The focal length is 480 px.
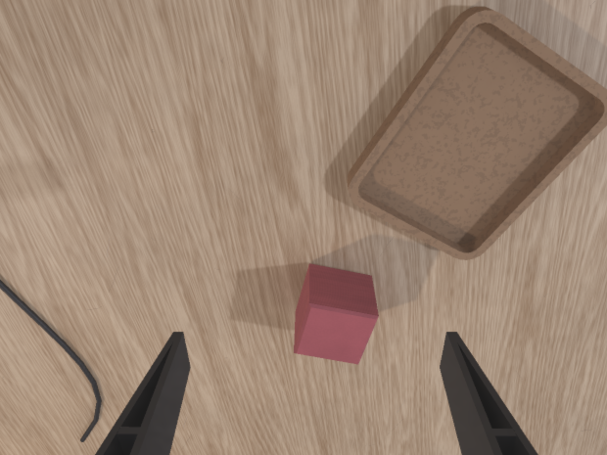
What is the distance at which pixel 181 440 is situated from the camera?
35.3 cm

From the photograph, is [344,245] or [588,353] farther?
[588,353]

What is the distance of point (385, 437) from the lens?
34.7 centimetres

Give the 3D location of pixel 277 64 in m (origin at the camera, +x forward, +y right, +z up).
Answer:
(0.209, -0.011, 0.071)

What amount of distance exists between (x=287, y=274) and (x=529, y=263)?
0.133 m

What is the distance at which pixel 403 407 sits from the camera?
0.329 meters

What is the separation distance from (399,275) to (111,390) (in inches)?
8.30

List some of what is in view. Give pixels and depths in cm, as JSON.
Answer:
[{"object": "cube", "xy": [335, 314], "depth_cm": 23.7}, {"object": "tray", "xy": [478, 135], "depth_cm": 22.2}]

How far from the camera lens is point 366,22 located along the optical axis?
20.0 centimetres

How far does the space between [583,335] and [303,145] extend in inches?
8.20

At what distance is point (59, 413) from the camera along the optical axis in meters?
0.338

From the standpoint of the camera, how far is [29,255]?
0.265m

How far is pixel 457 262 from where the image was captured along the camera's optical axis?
264 millimetres

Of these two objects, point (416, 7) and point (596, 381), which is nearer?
point (416, 7)

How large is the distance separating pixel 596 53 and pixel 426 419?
0.249 meters

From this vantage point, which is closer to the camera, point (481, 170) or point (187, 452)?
point (481, 170)

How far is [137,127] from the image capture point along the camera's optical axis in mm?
225

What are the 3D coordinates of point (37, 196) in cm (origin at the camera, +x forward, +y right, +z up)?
(24.5, -13.7, 1.6)
